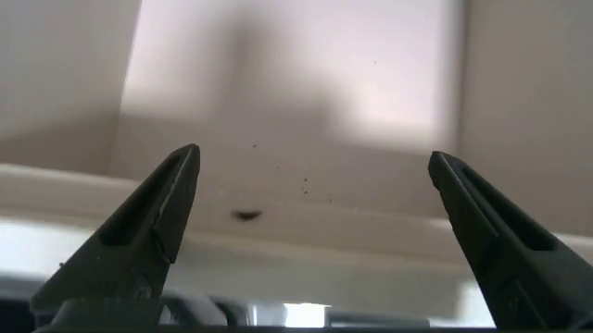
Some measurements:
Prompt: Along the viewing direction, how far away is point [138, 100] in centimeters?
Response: approx. 27.3 cm

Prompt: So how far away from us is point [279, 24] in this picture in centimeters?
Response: approx. 28.3 cm

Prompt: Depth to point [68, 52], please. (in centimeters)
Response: approx. 21.0 cm

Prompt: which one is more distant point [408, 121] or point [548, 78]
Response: point [408, 121]

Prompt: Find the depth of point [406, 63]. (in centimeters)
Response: approx. 28.5 cm

